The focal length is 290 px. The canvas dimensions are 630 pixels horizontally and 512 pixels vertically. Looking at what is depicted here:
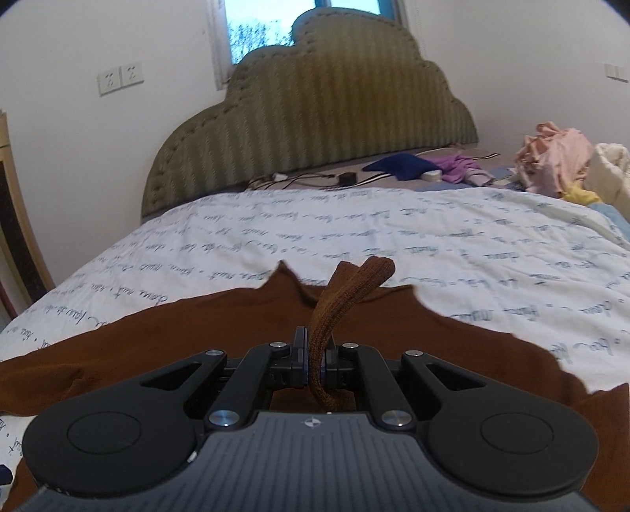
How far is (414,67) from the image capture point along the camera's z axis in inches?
51.01

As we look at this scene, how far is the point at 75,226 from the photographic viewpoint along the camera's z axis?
812mm

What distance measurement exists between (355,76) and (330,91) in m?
0.172

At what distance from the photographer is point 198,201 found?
2.182 feet

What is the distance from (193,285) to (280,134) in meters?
0.894

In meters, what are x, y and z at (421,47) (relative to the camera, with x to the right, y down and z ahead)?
(0.670, -1.301, 1.311)

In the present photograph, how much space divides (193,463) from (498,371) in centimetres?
23.6

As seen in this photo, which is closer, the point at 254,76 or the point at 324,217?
the point at 324,217

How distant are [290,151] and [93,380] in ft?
3.566

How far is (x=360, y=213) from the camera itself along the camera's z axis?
1.683ft

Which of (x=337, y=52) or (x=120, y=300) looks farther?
(x=337, y=52)

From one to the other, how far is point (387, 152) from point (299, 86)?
1.946ft

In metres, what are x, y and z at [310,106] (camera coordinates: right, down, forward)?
(-0.001, -0.648, 1.092)

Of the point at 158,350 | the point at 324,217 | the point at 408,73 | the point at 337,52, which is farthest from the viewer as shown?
the point at 408,73

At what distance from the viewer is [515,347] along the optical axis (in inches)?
8.06

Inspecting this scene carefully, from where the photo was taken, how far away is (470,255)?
0.355 m

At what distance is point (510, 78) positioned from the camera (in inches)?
53.74

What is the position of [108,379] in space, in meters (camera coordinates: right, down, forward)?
(-0.197, 0.113, 0.218)

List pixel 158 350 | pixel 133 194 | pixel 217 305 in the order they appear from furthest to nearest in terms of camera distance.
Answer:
pixel 133 194 > pixel 217 305 > pixel 158 350

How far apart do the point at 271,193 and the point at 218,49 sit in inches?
29.74

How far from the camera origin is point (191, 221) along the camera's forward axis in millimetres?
541

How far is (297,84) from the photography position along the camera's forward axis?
1.026m

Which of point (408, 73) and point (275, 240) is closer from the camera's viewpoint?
point (275, 240)
